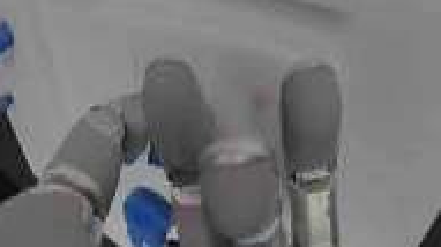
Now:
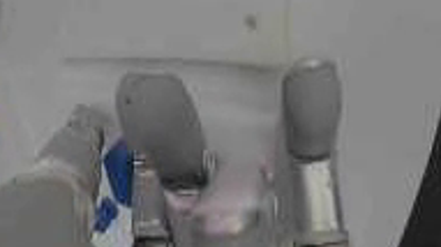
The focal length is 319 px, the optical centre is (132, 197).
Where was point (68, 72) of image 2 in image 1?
out of view
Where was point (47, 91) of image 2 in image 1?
[83, 10]
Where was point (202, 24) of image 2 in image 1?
out of view
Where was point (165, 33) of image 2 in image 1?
out of view
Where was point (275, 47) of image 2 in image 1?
out of view
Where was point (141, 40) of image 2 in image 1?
out of view
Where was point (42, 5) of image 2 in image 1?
out of view
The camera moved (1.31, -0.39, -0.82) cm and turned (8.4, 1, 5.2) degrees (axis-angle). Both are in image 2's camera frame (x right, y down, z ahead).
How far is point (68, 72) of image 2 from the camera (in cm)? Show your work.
Same point in image 1: out of view, so can't triangulate
Depth ≈ 15.2 cm
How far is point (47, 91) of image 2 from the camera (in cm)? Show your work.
Same point in image 1: (83, 10)
Lens distortion: too large to triangulate
Depth ≈ 16.9 cm
